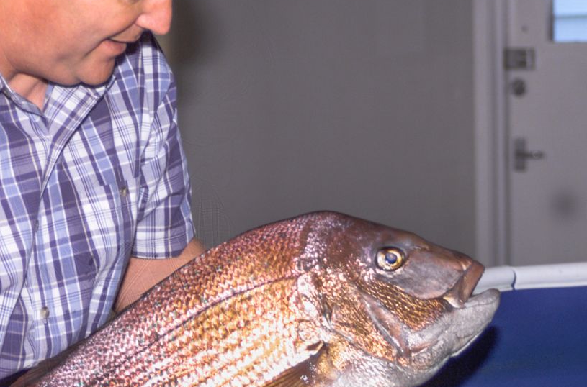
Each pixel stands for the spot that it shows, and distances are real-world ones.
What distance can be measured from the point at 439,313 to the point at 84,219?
1.57ft

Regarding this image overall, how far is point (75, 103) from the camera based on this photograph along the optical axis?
5.28ft

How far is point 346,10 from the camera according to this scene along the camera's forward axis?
475 centimetres

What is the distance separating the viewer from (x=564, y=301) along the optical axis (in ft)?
7.53

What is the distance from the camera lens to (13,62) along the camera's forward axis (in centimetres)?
149

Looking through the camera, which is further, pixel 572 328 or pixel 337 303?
pixel 572 328

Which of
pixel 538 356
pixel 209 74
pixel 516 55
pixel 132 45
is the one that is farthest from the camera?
pixel 516 55

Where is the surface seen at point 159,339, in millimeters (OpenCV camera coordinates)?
(-169, 184, 1544)

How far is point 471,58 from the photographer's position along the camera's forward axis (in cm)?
526

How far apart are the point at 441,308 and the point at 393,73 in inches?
136

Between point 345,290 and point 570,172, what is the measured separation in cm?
398

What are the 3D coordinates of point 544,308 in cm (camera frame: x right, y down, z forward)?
(45, 21, 227)

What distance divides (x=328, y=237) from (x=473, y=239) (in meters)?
3.84

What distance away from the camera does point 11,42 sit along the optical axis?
57.6 inches

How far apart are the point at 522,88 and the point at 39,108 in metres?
3.98

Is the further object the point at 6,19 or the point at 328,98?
the point at 328,98

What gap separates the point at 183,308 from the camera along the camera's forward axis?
5.09ft

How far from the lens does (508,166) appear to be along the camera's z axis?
5.37 metres

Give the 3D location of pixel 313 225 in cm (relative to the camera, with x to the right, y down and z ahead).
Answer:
(3, 4, 159)

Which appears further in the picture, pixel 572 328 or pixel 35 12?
pixel 572 328

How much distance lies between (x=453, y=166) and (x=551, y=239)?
557 millimetres

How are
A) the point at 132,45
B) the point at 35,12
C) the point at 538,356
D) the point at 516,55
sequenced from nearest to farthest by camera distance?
the point at 35,12 < the point at 132,45 < the point at 538,356 < the point at 516,55

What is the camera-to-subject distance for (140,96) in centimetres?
176
